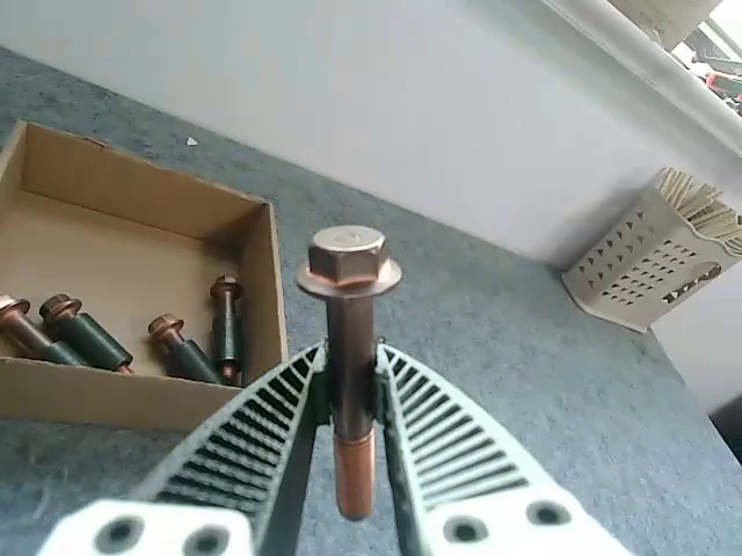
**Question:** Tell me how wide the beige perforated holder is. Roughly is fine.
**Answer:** ~15 centimeters

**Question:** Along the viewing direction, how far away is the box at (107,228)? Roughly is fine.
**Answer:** ~32 centimeters

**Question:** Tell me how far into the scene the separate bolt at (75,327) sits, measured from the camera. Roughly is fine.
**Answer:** ~25 centimeters

